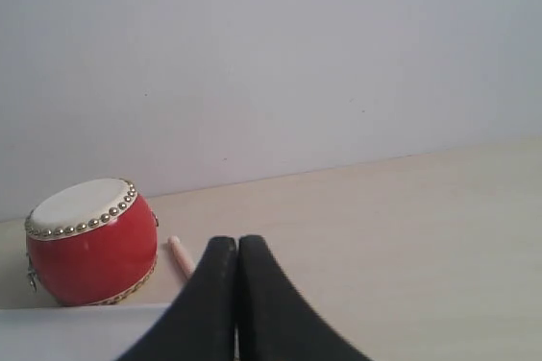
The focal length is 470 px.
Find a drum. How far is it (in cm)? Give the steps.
Pixel: (91, 241)
Endpoints: (26, 247), (157, 237)
Span in pixels = sqrt((157 - 26)^2 + (247 - 237)^2) = 131 px
Real span ≈ 14.2 cm
Distance from the camera = focal length * real span / span in pixels = 470 * 14.2 / 131 = 50.9 cm
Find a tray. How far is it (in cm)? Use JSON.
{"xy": [34, 345], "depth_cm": 47.8}
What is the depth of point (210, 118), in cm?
67.8
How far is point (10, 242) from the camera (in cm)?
70.4
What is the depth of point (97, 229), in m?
0.496
